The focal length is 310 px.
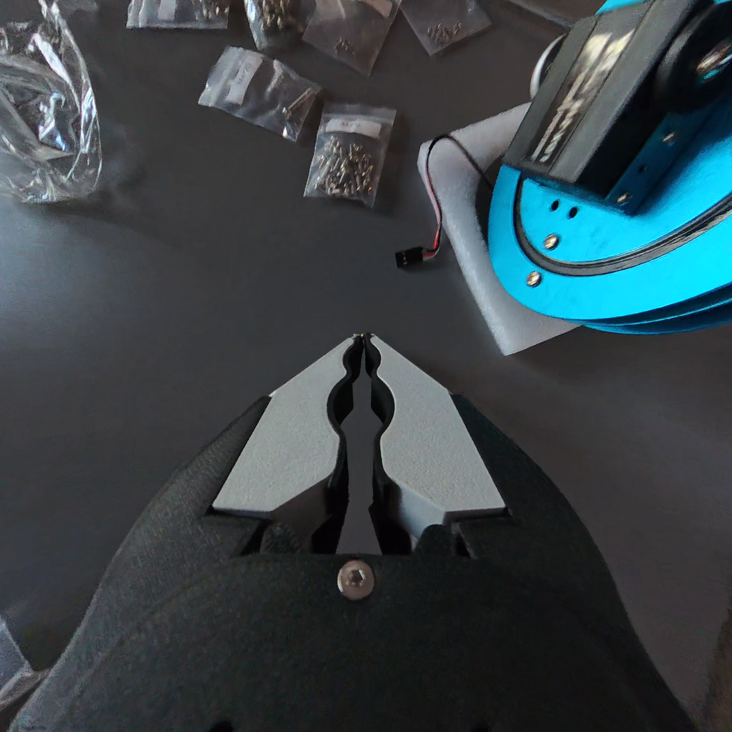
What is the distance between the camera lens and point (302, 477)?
7.1 centimetres

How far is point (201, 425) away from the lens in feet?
0.513

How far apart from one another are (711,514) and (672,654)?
2.64 inches

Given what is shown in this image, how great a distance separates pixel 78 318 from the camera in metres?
0.163

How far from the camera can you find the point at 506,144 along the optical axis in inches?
6.29

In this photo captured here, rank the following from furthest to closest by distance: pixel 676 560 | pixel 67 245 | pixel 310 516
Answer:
pixel 67 245 → pixel 676 560 → pixel 310 516

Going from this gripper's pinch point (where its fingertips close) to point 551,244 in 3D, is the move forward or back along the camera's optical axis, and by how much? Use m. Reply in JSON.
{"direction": "back", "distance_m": 0.035}

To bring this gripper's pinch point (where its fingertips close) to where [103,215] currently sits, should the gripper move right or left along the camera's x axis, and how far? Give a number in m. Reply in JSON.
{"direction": "left", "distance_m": 0.144}

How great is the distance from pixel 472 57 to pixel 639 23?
0.138 meters

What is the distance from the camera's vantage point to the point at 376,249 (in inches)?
6.53

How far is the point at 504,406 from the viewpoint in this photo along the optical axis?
0.156m

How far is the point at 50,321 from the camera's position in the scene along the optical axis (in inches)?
6.41

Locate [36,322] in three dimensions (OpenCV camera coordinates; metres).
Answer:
(-0.175, -0.023, 0.163)

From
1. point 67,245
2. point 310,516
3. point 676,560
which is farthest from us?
point 67,245

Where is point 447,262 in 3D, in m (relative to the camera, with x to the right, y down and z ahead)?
(0.044, -0.056, 0.165)

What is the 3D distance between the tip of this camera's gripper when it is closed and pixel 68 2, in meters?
0.267

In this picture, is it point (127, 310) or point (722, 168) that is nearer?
point (722, 168)

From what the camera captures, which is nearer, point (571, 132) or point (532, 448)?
point (571, 132)

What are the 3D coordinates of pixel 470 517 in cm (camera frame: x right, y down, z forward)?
(2.2, 3.1, 6.4)

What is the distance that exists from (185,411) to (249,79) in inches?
7.36

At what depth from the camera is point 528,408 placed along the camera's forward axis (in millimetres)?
156

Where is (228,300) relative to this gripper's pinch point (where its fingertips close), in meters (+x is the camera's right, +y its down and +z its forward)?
(-0.073, -0.021, 0.011)

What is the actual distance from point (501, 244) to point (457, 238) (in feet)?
0.072

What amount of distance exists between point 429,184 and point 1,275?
0.765 feet

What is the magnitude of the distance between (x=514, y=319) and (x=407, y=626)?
0.447ft

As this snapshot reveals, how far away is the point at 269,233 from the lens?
0.167 meters

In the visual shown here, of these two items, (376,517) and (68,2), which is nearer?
(376,517)
